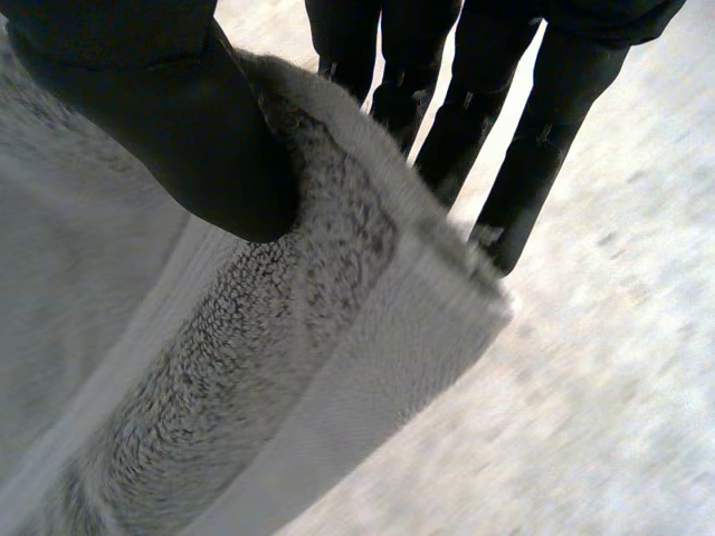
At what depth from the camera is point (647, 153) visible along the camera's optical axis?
1.783ft

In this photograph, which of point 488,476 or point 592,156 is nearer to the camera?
point 488,476

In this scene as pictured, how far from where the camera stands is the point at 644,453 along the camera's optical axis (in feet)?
1.531

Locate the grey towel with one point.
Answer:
(280, 336)

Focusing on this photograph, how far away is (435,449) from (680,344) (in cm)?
30.4

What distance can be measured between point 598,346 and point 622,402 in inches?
2.51

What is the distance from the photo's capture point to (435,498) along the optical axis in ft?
1.482

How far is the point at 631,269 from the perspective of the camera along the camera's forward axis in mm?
512

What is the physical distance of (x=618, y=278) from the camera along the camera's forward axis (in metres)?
0.510

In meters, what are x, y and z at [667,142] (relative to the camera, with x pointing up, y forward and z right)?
(0.153, 0.546, 0.394)

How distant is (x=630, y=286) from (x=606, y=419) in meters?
0.154

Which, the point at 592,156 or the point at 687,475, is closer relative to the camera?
the point at 687,475

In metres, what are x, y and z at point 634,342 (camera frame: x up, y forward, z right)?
(-0.088, 0.494, 0.317)

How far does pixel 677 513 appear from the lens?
45.2 centimetres

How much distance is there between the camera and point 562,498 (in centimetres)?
45.6

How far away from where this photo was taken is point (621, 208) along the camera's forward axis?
20.80 inches

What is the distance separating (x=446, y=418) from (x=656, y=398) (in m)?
0.235
